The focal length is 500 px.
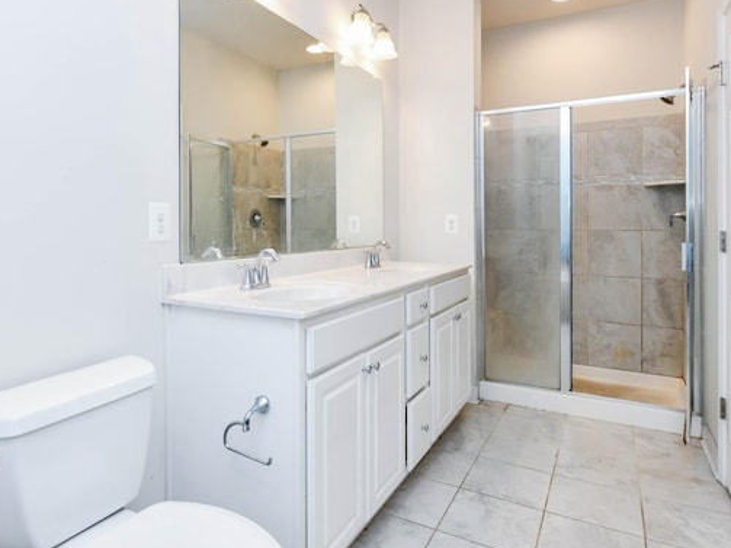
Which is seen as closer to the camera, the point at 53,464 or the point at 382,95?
the point at 53,464

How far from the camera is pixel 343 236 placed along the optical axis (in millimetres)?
2471

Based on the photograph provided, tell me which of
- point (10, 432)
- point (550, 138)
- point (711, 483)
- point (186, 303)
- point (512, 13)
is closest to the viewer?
point (10, 432)

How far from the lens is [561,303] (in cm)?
284

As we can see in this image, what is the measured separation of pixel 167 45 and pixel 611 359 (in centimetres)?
319

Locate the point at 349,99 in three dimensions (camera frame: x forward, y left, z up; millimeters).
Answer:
(2505, 80, 863)

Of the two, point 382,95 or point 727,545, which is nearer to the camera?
point 727,545

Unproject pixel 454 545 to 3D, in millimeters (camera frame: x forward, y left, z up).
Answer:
(1628, -296, -907)

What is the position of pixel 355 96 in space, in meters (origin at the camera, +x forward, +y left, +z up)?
(2.56, 0.05, 0.90)

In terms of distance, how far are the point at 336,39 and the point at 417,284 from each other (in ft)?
4.20

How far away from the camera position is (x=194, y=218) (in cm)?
160

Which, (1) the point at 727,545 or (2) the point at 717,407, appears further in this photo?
(2) the point at 717,407

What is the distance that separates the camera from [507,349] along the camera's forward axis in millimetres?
2997

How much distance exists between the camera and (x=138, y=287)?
1.41 m

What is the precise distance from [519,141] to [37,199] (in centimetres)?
248

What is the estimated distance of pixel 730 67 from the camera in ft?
6.27

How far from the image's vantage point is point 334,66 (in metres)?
2.37

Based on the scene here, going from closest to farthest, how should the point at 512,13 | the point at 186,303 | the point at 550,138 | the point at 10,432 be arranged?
the point at 10,432 → the point at 186,303 → the point at 550,138 → the point at 512,13

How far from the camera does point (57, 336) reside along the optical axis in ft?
3.97

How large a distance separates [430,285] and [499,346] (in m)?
1.14

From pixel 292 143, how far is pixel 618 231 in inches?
91.5

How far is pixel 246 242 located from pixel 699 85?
232cm

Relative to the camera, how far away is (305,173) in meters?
2.19
